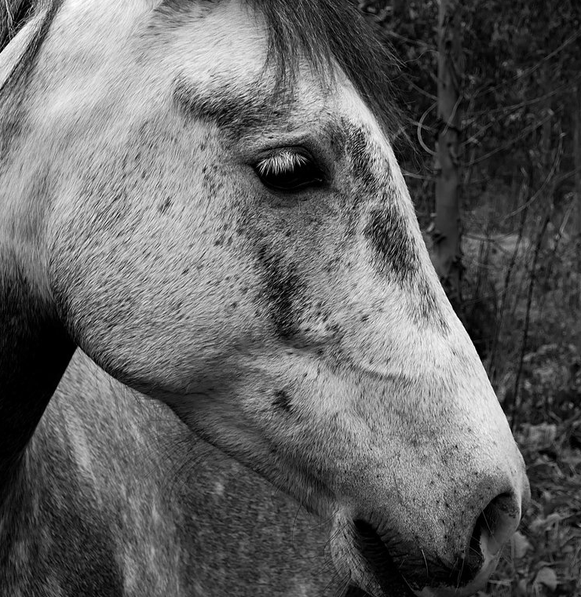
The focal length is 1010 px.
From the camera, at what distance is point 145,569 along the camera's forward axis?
79.7 inches

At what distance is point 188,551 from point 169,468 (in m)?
0.19

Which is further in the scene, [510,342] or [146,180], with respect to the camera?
[510,342]

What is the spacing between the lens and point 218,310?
57.4 inches

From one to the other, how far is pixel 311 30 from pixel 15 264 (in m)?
0.60

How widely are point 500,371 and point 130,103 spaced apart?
5.74 m

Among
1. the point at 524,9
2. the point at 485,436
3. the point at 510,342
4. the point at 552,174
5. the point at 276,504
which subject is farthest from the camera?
the point at 524,9

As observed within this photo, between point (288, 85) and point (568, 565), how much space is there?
3554mm

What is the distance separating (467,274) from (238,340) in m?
9.29

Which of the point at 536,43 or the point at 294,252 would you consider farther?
the point at 536,43

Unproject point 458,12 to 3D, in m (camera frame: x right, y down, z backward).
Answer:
(0.99, -1.68, -5.90)

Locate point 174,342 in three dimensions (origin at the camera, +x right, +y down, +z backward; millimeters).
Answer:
(-170, 65, -1481)

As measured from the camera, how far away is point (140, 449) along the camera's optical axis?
222 centimetres

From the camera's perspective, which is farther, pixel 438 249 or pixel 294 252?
pixel 438 249

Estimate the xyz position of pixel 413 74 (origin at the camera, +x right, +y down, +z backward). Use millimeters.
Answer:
(1258, -2294, -10327)

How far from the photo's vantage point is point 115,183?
4.96 feet

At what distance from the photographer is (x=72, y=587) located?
6.04 ft

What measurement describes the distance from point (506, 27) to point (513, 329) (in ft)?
23.0

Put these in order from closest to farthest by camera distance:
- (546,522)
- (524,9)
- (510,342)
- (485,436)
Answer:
(485,436), (546,522), (510,342), (524,9)

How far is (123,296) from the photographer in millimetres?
1494

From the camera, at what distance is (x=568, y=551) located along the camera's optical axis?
4.72 m

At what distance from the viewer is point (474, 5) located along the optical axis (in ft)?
44.9

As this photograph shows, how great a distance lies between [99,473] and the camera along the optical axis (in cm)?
204
